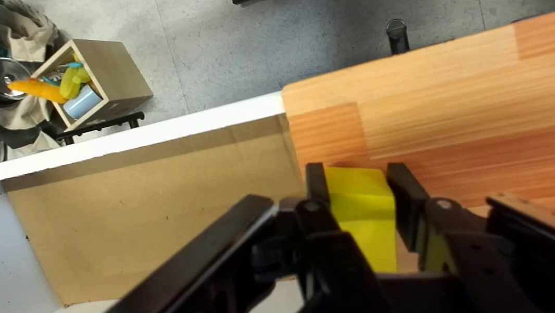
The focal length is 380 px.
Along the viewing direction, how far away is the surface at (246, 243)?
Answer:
10.8 cm
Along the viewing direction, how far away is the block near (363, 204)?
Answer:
14.9 cm
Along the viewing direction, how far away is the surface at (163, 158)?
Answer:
33.8 cm
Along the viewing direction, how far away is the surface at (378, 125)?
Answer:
18.2 cm
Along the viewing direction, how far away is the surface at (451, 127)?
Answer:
17.2 cm
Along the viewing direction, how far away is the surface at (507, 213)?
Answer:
11.8 cm
